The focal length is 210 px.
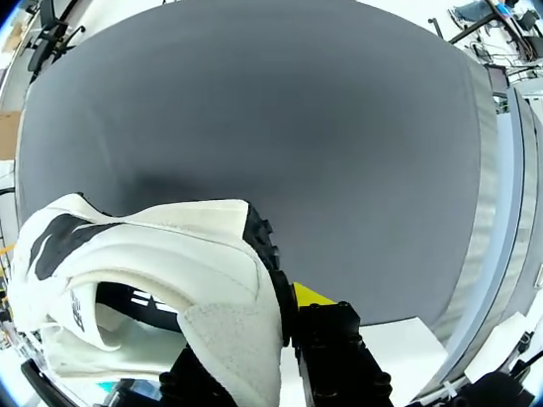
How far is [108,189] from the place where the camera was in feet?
1.045

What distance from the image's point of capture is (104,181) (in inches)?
12.46

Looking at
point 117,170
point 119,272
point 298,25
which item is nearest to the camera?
point 119,272

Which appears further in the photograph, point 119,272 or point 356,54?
point 356,54

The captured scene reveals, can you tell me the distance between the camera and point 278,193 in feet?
1.020

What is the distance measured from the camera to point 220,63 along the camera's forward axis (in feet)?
0.927

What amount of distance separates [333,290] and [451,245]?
0.283 meters

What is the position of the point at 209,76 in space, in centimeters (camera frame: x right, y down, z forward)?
(-10.3, -20.7, 28.6)

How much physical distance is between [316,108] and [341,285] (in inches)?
11.66

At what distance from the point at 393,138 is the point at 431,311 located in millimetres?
413

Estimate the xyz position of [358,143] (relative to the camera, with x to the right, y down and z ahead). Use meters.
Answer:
(0.135, -0.094, 0.296)

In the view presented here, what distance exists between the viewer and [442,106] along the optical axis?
27.7 centimetres

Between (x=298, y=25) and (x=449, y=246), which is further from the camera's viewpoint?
(x=449, y=246)

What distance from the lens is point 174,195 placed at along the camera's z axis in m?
0.316

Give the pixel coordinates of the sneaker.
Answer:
[158,257]

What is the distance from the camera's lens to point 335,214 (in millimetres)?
313

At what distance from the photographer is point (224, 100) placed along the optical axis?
0.959 feet

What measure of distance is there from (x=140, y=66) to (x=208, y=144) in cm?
23.7
